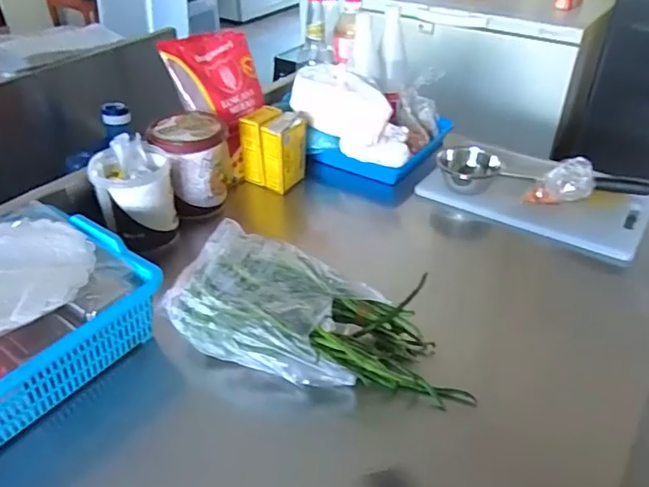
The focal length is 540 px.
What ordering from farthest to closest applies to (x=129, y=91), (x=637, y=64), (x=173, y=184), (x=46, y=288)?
(x=129, y=91)
(x=637, y=64)
(x=173, y=184)
(x=46, y=288)

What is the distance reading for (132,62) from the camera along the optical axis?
243.8 cm

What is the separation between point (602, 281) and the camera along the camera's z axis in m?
0.775

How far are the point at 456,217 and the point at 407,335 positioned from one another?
35.5cm

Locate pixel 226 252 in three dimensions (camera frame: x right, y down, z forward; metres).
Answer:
(-0.122, 0.011, 0.671)

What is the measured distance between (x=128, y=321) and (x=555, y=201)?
65.8 cm

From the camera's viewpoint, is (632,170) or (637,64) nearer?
(637,64)

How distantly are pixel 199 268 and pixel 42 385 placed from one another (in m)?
0.207

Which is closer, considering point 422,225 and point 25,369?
point 25,369

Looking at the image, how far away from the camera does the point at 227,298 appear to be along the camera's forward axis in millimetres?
620

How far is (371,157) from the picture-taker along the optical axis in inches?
37.74

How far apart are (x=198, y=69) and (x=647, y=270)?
0.771m

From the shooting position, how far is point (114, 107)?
1.184 metres

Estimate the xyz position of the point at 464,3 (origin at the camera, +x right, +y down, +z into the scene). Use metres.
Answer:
(0.549, -0.939, 2.118)

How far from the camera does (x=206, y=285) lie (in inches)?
24.85

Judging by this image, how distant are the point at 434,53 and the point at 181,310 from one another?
5.877 ft

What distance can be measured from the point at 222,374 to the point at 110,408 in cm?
13.8

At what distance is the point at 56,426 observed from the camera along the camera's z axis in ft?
1.979

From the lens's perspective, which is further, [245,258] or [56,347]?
[245,258]

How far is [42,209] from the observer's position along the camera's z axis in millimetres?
723

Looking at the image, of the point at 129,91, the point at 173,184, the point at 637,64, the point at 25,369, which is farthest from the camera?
the point at 129,91

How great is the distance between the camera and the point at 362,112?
37.41 inches

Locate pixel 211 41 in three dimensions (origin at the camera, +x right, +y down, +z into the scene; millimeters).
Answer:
(-199, -354, 949)
